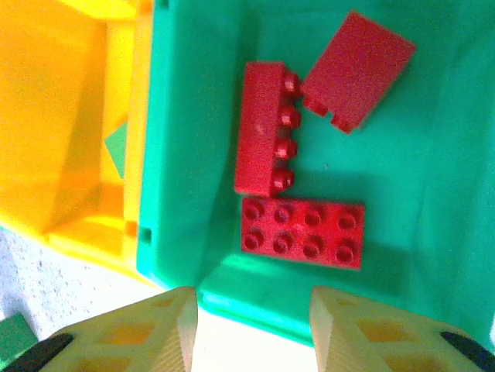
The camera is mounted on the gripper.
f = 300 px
Input: Depth to the red rectangular plastic brick at <271, 115>, please.
(A) 48 millimetres
(B) 83 millimetres
(C) 144 millimetres
Output: (C)
Input: Depth to the yellow bin at <74, 56>, please.
(A) 197 millimetres
(B) 447 millimetres
(C) 131 millimetres
(D) 297 millimetres
Output: (A)
Input: Depth to the red lego at <366, 56>, please.
(A) 199 millimetres
(B) 125 millimetres
Output: (B)
